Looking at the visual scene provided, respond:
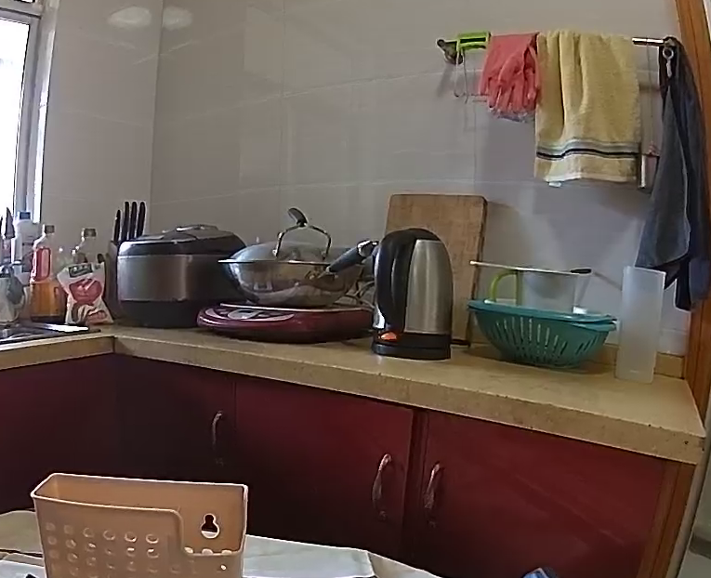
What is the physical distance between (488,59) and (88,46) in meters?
1.323

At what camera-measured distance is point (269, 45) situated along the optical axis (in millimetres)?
1705

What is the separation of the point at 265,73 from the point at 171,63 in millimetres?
472

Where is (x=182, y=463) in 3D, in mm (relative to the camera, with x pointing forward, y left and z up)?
(1079, 351, -348)

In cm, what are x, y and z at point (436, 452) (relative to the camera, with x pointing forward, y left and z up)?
(80.9, -12.2, -23.5)

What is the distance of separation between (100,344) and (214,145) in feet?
2.972

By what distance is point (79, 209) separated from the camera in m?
1.723

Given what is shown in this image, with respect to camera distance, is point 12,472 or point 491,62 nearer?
point 12,472

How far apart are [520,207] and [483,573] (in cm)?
85.0

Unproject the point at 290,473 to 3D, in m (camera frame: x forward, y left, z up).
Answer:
(0.933, 0.110, -0.314)

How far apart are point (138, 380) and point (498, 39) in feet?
3.732

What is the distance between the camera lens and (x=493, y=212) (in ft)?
4.433

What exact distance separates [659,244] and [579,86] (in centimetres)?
37.3

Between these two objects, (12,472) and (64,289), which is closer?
(12,472)

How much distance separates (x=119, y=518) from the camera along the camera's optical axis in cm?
40.3

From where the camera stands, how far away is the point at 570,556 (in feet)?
2.347

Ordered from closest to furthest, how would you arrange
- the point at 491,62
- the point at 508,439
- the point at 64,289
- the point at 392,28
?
the point at 508,439
the point at 491,62
the point at 64,289
the point at 392,28

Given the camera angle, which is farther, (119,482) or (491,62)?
(491,62)

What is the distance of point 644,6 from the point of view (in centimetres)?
113.9

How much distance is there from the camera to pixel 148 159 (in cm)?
196.5

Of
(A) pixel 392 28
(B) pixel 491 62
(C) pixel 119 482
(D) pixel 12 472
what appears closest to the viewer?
(C) pixel 119 482

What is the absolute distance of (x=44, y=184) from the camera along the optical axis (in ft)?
5.261

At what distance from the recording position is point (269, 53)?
5.575ft
